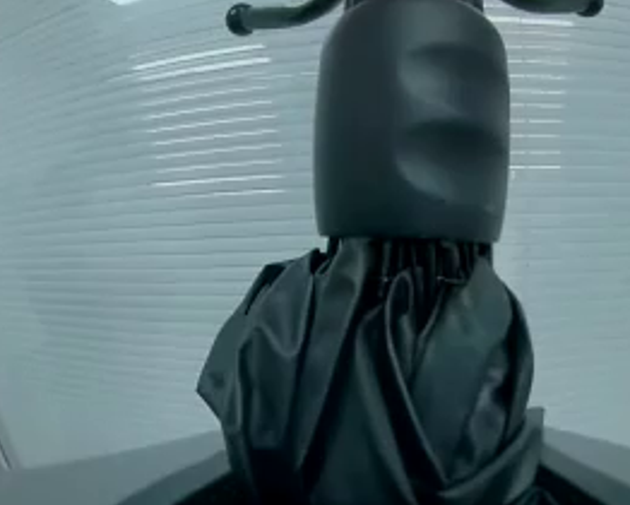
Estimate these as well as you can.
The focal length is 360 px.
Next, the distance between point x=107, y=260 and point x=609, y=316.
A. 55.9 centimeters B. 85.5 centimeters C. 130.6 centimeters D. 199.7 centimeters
B.
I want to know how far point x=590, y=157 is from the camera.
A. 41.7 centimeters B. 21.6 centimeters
A.
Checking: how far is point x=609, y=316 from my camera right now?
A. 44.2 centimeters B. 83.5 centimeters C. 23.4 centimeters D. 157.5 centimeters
A.
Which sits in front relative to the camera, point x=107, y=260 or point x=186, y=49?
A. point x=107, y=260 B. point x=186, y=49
B.
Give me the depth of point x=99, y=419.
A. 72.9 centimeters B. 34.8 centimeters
A.
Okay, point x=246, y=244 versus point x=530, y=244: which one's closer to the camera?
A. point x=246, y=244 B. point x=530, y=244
B.
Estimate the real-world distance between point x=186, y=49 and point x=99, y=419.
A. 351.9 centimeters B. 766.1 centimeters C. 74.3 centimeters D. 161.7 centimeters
C.
